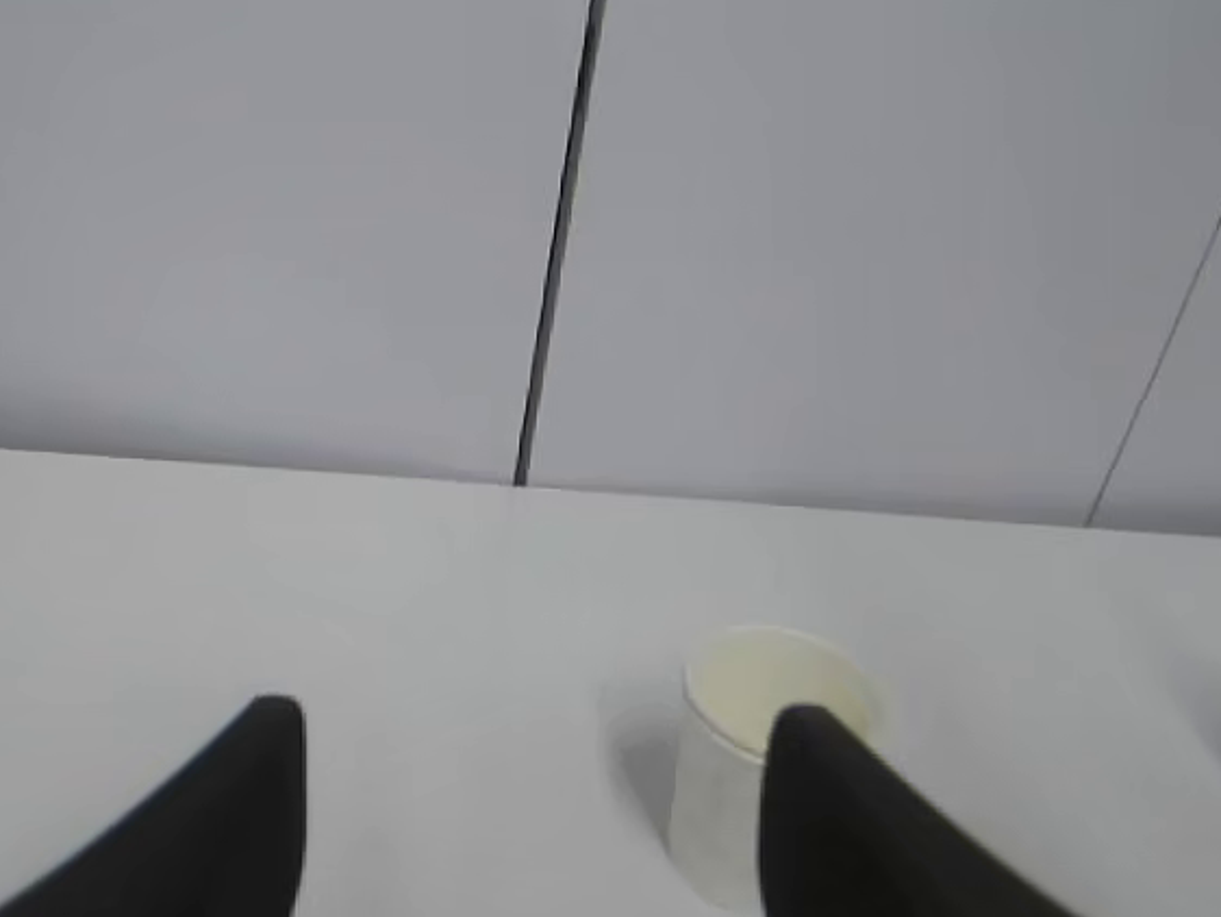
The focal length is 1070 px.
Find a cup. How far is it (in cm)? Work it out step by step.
Location: (750, 672)
Opposite edges: (673, 860), (819, 638)
Size in the image = sqrt((819 - 673)**2 + (860 - 638)**2) = 266 px
Actual size ~ 10.0 cm
Depth = focal length * actual size / size in the image = 1070 * 10.0 / 266 = 40.2 cm
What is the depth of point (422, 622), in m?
0.515
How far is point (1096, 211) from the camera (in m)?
0.610
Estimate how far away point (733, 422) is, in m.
0.649
